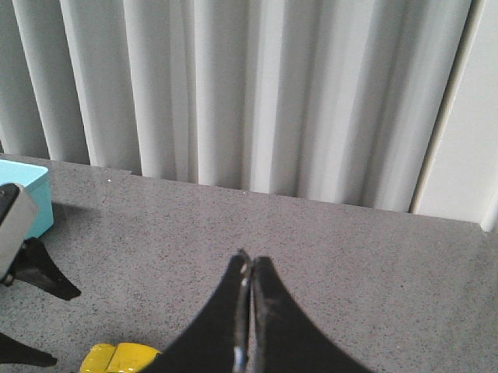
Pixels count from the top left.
Please say if the small glossy yellow toy beetle is on the left or right of the tool.
1) left
2) right
Answer:
1
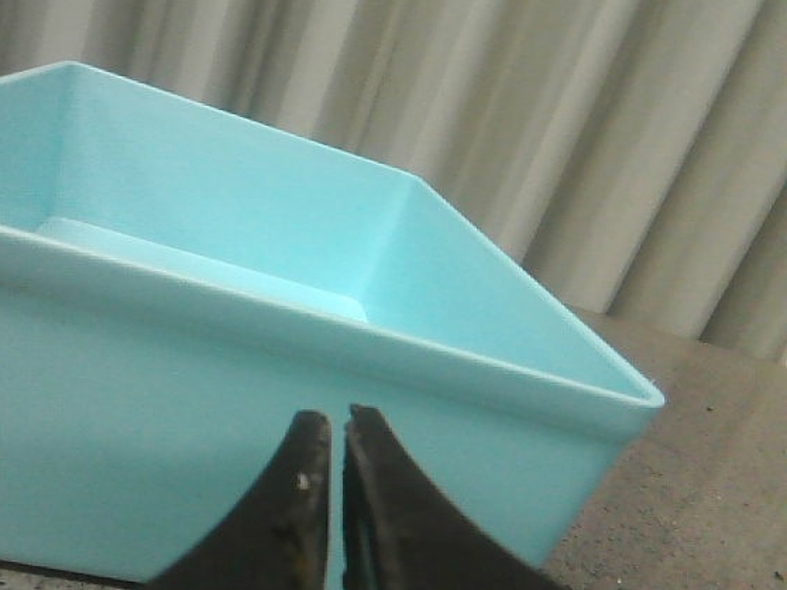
Please say if the turquoise-blue plastic box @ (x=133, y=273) is on the left or right of the tool.
1) right
2) left
Answer:
2
